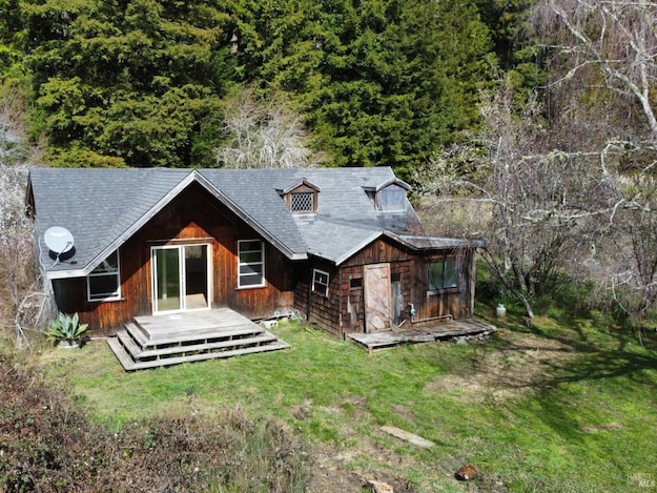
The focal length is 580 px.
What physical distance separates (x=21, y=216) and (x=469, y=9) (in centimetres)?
3344

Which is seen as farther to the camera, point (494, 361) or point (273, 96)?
point (273, 96)

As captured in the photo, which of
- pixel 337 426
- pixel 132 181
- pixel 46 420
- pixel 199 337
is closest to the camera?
pixel 46 420

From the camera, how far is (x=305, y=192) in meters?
18.2

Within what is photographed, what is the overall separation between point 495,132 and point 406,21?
1874 cm

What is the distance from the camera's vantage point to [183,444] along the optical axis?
7.85 m

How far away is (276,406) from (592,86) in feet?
30.8

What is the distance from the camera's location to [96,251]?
44.8 feet

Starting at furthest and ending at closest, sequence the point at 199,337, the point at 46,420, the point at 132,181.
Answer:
the point at 132,181
the point at 199,337
the point at 46,420

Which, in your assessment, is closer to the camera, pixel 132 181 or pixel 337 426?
pixel 337 426

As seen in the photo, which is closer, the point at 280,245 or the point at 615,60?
the point at 615,60

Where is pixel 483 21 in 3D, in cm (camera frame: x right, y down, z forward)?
(1134, -1651, 4278)

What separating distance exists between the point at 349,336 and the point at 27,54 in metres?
25.0

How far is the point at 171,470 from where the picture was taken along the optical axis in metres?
7.22

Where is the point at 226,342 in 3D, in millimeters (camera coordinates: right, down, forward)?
(-2439, 2288, 13923)

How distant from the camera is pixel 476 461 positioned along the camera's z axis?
919cm

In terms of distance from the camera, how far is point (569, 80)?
535 inches

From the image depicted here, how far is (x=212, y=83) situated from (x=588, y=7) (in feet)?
75.3

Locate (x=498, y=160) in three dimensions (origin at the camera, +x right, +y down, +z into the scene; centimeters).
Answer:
(481, -244, 1647)

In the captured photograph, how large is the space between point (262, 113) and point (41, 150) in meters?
10.4

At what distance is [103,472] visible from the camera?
266 inches

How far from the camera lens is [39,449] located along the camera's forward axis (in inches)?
264

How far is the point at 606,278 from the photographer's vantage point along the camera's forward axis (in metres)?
12.2
